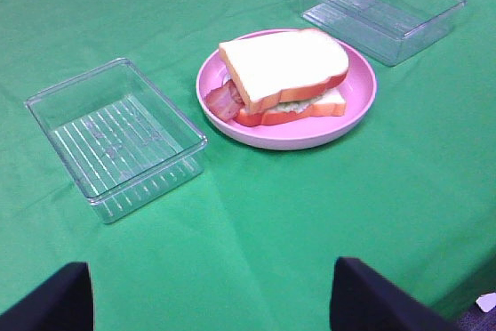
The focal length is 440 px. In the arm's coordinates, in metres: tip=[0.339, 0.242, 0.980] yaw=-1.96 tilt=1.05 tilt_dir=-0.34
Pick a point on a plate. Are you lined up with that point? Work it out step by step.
Plate: at (311, 132)
Spot straight below the gripper: below the picture
Error right in the picture ~ 0.101 m
Error up in the picture ~ 0.302 m
Picture right, in the arm's axes = (cos(yaw), sin(yaw)) = (cos(-1.96), sin(-1.96)) = (-0.379, -0.925)
Picture up, in the arm's axes = (-sin(yaw), cos(yaw)) = (0.925, -0.379)
Move = error right * picture right + error up * picture up = 0.101 * (-0.379, -0.925) + 0.302 * (0.925, -0.379) = (0.241, -0.208) m
Goal = tip + move = (0.339, 0.242) + (0.241, -0.208) = (0.580, 0.034) m
Distance to move = sqrt(0.241**2 + (-0.208)**2) = 0.318 m
Lined up (within 0.02 m)? 0.318 >= 0.02, so no
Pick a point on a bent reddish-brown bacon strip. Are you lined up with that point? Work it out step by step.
Bent reddish-brown bacon strip: at (224, 101)
Spot straight below the gripper: below the picture
Error right in the picture ~ 0.003 m
Error up in the picture ~ 0.335 m
Picture right, in the arm's axes = (cos(yaw), sin(yaw)) = (cos(-1.96), sin(-1.96)) = (-0.379, -0.925)
Picture up, in the arm's axes = (-sin(yaw), cos(yaw)) = (0.925, -0.379)
Move = error right * picture right + error up * picture up = 0.003 * (-0.379, -0.925) + 0.335 * (0.925, -0.379) = (0.309, -0.130) m
Goal = tip + move = (0.339, 0.242) + (0.309, -0.130) = (0.648, 0.112) m
Distance to move = sqrt(0.309**2 + (-0.130)**2) = 0.335 m
Lined up (within 0.02 m)? 0.335 >= 0.02, so no
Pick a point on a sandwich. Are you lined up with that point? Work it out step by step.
Sandwich: at (285, 76)
Spot straight below the gripper: below the picture
Error right in the picture ~ 0.072 m
Error up in the picture ~ 0.346 m
Picture right, in the arm's axes = (cos(yaw), sin(yaw)) = (cos(-1.96), sin(-1.96)) = (-0.379, -0.925)
Picture up, in the arm's axes = (-sin(yaw), cos(yaw)) = (0.925, -0.379)
Move = error right * picture right + error up * picture up = 0.072 * (-0.379, -0.925) + 0.346 * (0.925, -0.379) = (0.293, -0.198) m
Goal = tip + move = (0.339, 0.242) + (0.293, -0.198) = (0.632, 0.044) m
Distance to move = sqrt(0.293**2 + (-0.198)**2) = 0.354 m
Lined up (within 0.02 m)? 0.354 >= 0.02, so no
